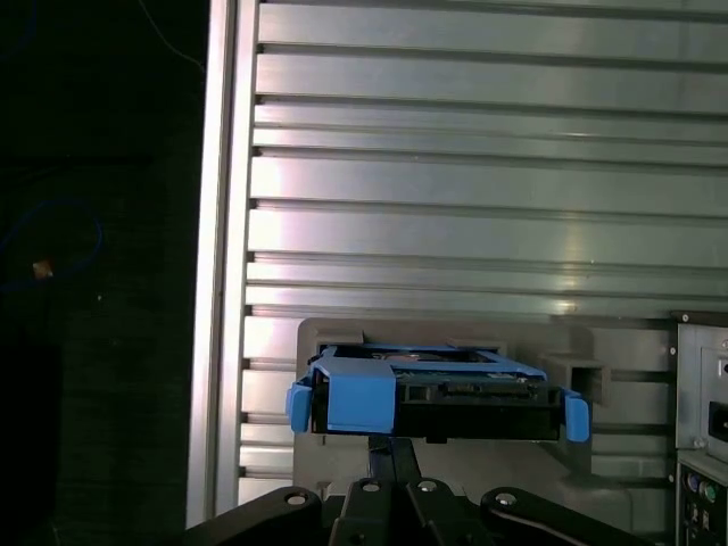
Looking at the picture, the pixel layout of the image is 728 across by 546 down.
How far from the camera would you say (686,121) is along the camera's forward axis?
34.4 cm

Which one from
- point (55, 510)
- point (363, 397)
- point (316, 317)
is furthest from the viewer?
point (55, 510)

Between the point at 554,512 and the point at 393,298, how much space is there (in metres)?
0.239

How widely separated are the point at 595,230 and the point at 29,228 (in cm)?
131.4

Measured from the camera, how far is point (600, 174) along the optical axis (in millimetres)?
341

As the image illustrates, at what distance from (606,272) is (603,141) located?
0.330 ft

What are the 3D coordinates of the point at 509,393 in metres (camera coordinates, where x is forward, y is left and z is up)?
(0.182, -0.059, -0.046)

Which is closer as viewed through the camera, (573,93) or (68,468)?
(573,93)

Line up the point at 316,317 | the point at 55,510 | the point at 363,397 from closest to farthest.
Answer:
the point at 363,397 → the point at 316,317 → the point at 55,510

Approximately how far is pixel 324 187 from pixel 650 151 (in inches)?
9.89

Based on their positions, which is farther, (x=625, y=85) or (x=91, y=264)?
(x=91, y=264)

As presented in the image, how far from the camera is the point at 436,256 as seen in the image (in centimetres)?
33.8

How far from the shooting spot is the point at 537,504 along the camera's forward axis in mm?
105

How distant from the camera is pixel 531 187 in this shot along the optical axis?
34.0cm

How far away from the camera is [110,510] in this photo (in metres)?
1.121

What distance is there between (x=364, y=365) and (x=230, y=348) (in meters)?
0.166

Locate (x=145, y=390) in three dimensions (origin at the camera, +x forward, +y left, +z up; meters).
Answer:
(1.133, 0.556, -0.284)

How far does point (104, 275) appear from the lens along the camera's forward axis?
114.2 cm

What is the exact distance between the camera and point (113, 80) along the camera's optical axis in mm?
1158

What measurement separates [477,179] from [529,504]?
272 mm

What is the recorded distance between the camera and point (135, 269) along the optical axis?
3.748ft

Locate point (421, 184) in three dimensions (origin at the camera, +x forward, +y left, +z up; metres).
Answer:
(0.339, -0.043, 0.071)

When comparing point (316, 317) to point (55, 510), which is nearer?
point (316, 317)
